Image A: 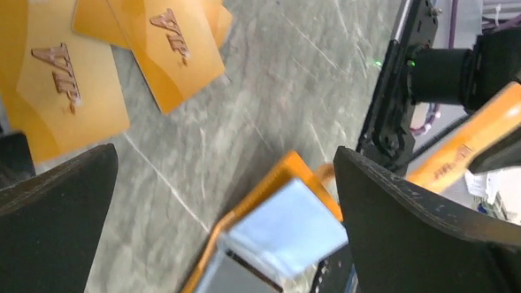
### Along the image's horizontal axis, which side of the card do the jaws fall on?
right

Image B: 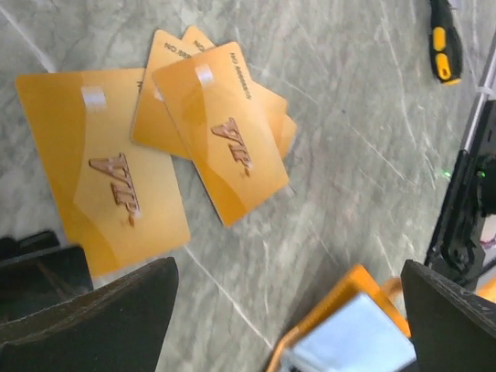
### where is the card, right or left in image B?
left

